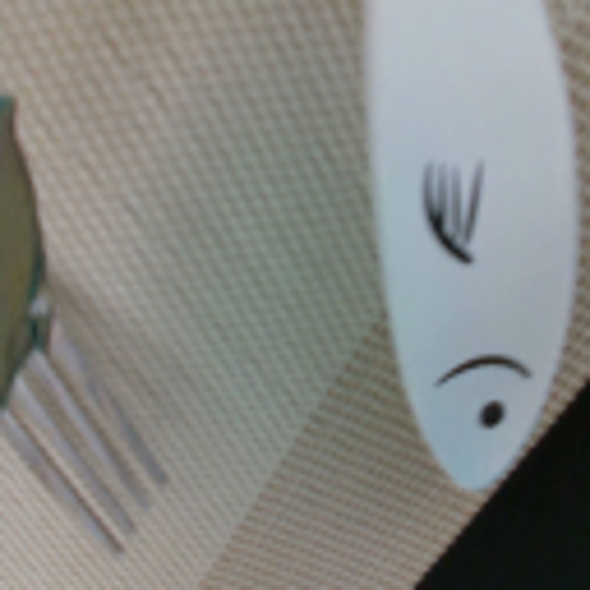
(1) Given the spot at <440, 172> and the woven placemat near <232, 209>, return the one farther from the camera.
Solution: the woven placemat near <232, 209>
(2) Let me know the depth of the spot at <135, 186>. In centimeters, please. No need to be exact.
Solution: 11 cm
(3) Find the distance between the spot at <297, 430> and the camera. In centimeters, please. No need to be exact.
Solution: 12 cm
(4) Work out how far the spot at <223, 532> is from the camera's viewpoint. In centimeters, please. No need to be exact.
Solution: 13 cm
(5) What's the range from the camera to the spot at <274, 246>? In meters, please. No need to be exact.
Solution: 0.11 m
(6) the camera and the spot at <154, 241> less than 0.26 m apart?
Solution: yes
